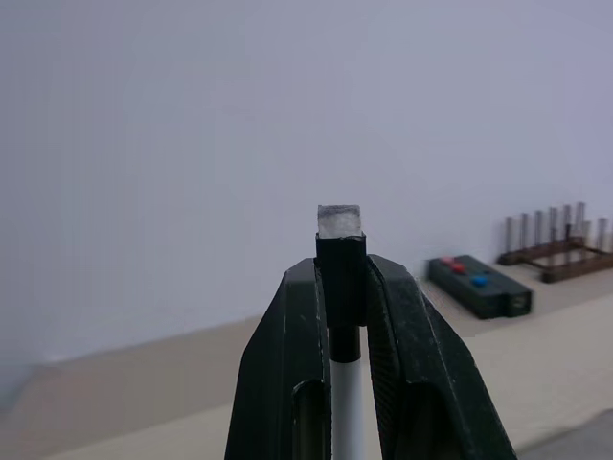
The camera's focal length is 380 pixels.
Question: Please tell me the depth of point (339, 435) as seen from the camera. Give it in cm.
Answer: Approximately 10.8 cm

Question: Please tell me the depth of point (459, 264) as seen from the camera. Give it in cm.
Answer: Approximately 67.1 cm

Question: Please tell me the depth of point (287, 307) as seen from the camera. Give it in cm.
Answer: Approximately 7.5 cm

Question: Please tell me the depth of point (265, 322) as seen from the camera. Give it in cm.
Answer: Approximately 7.4 cm

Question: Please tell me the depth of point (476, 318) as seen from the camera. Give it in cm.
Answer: Approximately 57.1 cm

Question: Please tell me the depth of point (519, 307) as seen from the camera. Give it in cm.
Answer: Approximately 55.9 cm

